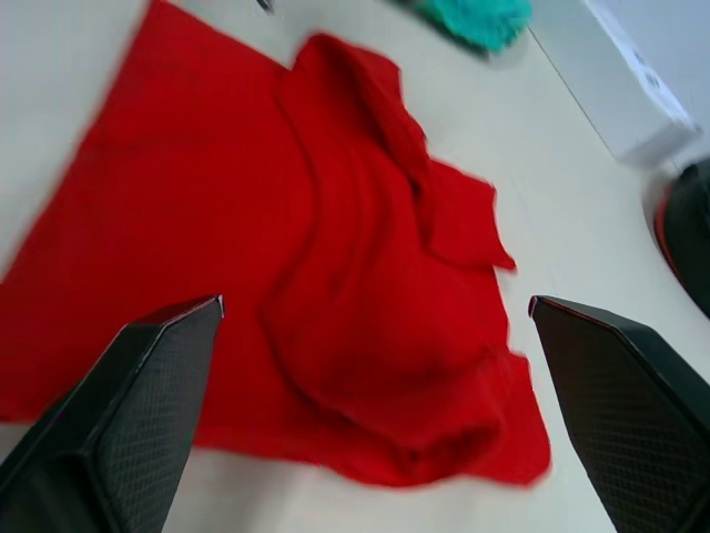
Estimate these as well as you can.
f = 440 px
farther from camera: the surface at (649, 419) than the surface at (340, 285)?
No.

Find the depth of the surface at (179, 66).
About 19.8 centimeters.

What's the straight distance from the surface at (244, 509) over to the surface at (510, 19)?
About 47.0 centimeters.

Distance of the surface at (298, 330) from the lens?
About 15.4 centimeters.

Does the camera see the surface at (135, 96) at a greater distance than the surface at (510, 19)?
No.

